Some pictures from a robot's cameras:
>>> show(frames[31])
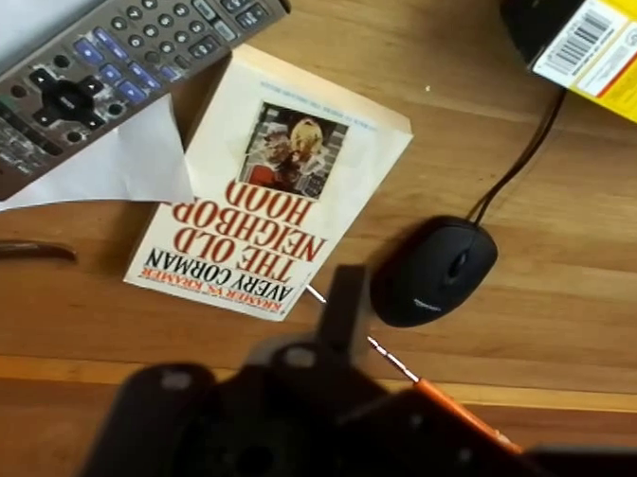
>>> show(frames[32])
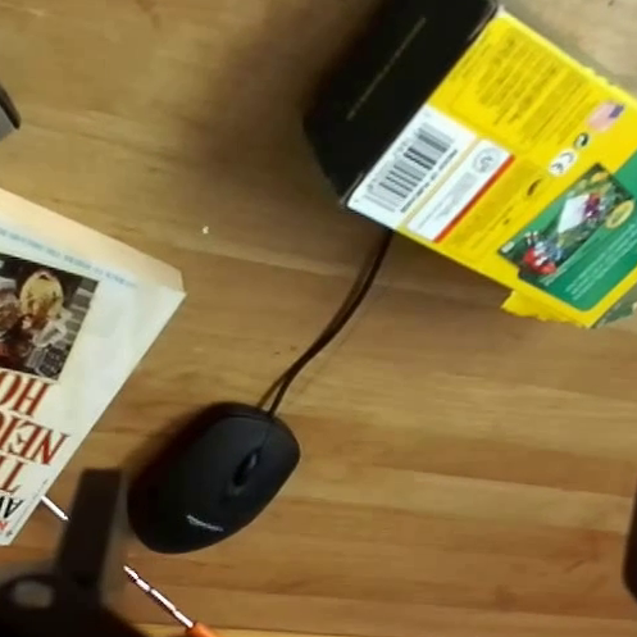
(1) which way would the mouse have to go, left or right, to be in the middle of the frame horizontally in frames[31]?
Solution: left
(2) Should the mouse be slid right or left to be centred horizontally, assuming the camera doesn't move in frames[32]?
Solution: right
